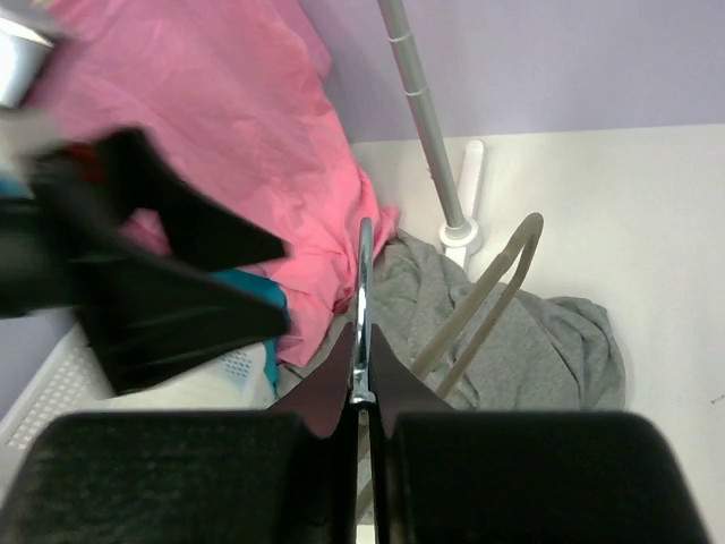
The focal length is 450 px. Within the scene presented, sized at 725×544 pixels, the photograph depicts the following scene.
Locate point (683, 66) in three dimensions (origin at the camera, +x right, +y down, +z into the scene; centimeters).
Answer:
(40.5, -26.9, 56.1)

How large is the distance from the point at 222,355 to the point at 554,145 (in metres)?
0.637

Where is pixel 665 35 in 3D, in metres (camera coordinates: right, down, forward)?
(0.366, -0.296, 0.538)

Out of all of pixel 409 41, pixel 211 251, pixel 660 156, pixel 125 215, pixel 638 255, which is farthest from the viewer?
pixel 660 156

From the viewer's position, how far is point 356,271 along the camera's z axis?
58.7 centimetres

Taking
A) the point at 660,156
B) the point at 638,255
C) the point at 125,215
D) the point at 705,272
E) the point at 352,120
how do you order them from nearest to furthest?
the point at 125,215, the point at 705,272, the point at 638,255, the point at 660,156, the point at 352,120

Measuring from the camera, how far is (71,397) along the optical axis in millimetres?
628

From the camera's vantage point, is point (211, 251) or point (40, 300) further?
point (211, 251)

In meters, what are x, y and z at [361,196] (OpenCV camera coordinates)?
(-0.007, -0.118, 0.650)

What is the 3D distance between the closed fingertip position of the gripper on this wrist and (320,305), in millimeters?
436

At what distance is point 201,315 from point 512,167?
0.599m

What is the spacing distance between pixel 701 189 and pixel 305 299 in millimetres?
532

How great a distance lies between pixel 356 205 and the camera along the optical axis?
2.110 feet

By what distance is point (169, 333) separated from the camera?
0.194 m

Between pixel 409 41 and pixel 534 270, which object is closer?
pixel 409 41

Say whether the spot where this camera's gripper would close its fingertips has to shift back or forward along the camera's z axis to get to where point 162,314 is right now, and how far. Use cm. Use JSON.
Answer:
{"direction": "forward", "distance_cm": 4.1}

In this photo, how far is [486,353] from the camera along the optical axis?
45.1cm

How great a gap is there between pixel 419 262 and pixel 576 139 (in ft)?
1.063

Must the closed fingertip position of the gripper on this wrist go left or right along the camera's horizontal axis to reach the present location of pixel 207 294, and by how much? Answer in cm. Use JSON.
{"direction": "left", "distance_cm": 6.8}

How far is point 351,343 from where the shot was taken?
0.401ft

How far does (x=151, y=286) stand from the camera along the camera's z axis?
18.4cm

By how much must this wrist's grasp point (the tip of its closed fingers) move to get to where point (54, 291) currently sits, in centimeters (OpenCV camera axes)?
(-14.6, -1.2, 5.9)

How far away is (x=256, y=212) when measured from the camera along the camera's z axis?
0.619m

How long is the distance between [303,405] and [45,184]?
0.472ft

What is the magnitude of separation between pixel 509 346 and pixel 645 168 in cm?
35.9

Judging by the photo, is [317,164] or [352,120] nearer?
[317,164]

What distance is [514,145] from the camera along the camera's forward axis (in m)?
0.706
